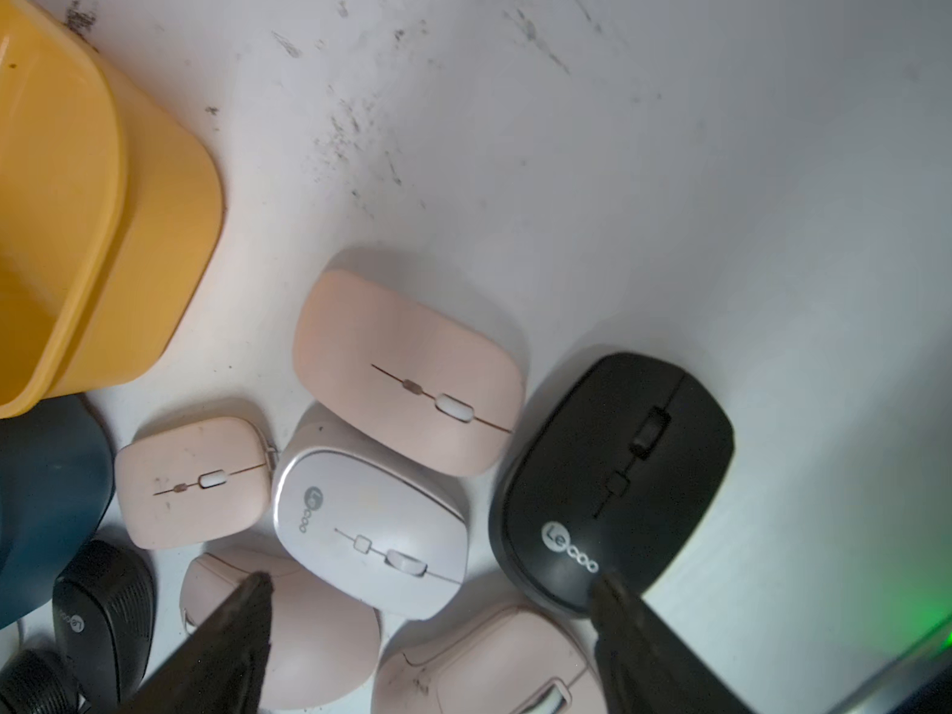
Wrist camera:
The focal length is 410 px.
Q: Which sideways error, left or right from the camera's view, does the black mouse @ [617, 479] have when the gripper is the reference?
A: right
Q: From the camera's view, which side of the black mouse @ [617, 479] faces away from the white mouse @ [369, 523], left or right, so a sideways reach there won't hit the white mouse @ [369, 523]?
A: right
